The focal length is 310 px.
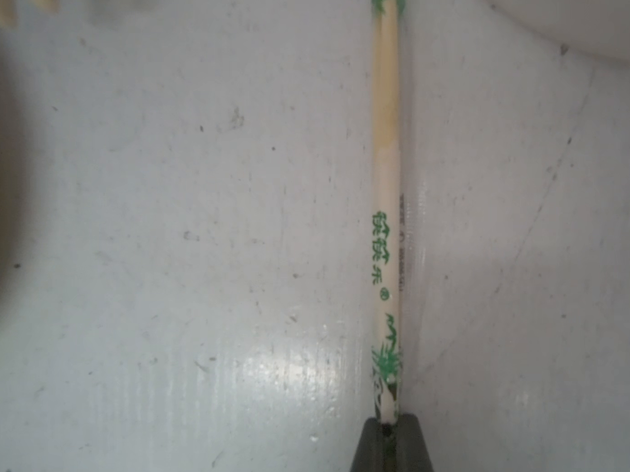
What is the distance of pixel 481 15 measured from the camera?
0.076m

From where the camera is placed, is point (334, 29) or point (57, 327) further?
point (57, 327)

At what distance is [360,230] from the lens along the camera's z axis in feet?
0.290

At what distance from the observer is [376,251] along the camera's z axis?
0.260 ft

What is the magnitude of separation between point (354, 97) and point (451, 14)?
0.104 feet

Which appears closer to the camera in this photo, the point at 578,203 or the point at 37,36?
the point at 578,203

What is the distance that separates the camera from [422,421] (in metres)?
0.084

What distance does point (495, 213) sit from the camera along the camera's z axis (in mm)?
77

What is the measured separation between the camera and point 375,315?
0.260 feet

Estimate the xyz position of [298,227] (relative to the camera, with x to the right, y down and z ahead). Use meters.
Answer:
(-0.004, -0.002, 0.093)

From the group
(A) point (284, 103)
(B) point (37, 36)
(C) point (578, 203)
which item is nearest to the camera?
(C) point (578, 203)

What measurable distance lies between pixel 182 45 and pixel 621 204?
0.425 ft

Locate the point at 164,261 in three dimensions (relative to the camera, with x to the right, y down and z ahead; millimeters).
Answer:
(-46, 8, 107)

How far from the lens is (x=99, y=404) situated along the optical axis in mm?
116

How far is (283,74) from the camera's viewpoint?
0.304 feet

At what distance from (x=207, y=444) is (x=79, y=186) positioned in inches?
3.44

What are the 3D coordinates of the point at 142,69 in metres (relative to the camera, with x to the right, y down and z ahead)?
(-0.049, -0.045, 0.106)

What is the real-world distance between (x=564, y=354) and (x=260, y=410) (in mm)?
93

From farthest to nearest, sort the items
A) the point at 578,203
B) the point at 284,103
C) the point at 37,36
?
1. the point at 37,36
2. the point at 284,103
3. the point at 578,203

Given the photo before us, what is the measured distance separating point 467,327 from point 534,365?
0.021 m

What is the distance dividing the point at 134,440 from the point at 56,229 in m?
0.070

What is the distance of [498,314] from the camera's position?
0.251 feet

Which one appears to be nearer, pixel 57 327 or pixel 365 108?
pixel 365 108
